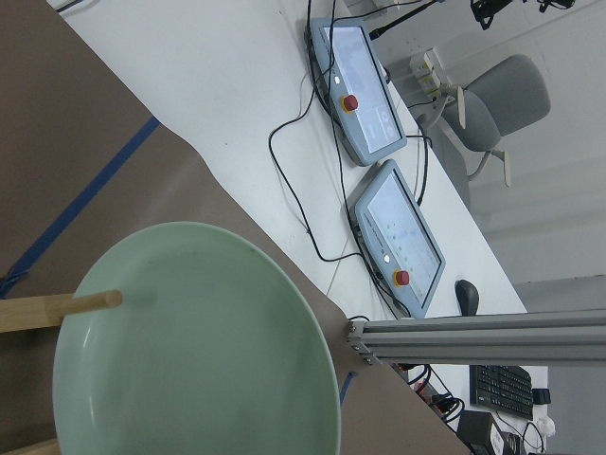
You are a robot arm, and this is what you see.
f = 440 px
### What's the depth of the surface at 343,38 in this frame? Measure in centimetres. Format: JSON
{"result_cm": 89.6}

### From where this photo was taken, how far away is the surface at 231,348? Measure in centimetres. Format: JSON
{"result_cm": 24.3}

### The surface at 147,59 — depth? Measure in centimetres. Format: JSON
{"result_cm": 57.7}

